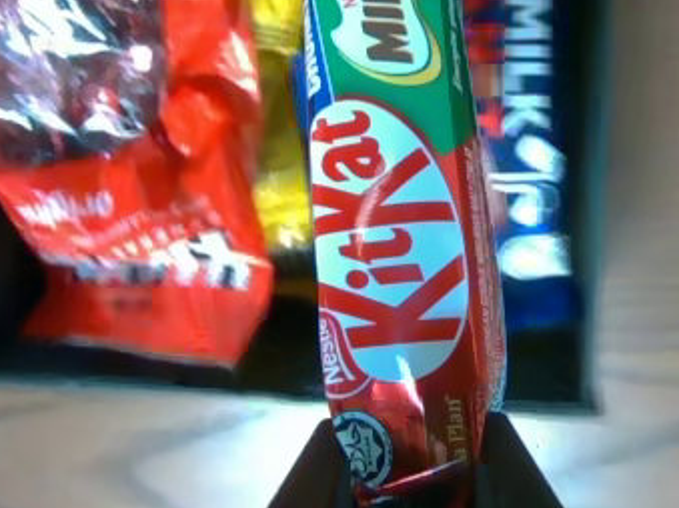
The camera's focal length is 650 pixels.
Input: What is the depth value of the KitKat bar at <399, 215> in m?
Output: 0.080
Input: What is the depth value of the blue bar at <539, 73> in m?
Output: 0.169
Input: What is the depth value of point <287, 459> in m?
Output: 0.289
Input: What is the depth value of point <97, 433> in m?
Output: 0.313
Input: What is the depth value of point <99, 195> in m?
Output: 0.199
Input: What is the depth value of point <43, 197> in m?
Output: 0.200
Input: From where this photo was taken, how far away is point <631, 53> in m?
Output: 0.205
